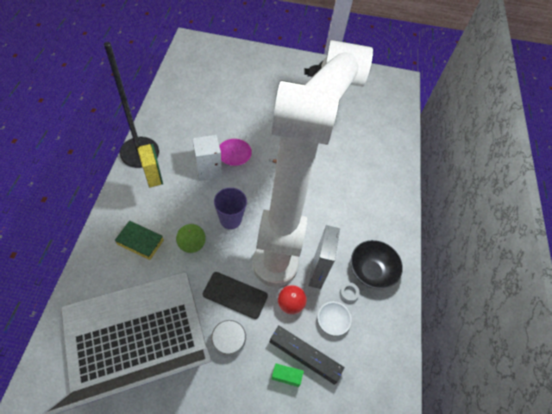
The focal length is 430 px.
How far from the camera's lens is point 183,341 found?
104.5 cm

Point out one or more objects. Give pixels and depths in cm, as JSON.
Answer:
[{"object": "sponge", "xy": [150, 166], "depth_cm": 105.8}, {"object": "bowl", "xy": [334, 318], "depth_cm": 111.4}, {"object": "can", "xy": [228, 338], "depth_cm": 103.5}, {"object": "block", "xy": [287, 375], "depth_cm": 99.9}]

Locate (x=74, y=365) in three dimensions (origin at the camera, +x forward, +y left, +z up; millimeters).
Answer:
(998, 468, -368)

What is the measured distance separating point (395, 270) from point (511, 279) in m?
0.326

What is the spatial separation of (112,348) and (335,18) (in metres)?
1.840

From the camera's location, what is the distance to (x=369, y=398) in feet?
3.361

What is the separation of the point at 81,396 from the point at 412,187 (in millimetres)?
1060

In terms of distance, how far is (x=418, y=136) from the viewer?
147.6 centimetres

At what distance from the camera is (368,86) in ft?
5.203

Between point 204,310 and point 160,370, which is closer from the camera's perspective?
point 160,370

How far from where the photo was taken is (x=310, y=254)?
1.208 metres

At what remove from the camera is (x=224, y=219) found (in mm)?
1166

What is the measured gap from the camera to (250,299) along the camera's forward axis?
111.8 centimetres

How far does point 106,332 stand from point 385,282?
727 millimetres

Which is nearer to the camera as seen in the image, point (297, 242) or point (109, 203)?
point (297, 242)

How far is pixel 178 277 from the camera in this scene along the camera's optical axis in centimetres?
113.0

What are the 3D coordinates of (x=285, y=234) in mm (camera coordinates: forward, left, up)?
(967, -22, -61)

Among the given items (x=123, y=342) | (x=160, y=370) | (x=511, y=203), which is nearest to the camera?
(x=160, y=370)
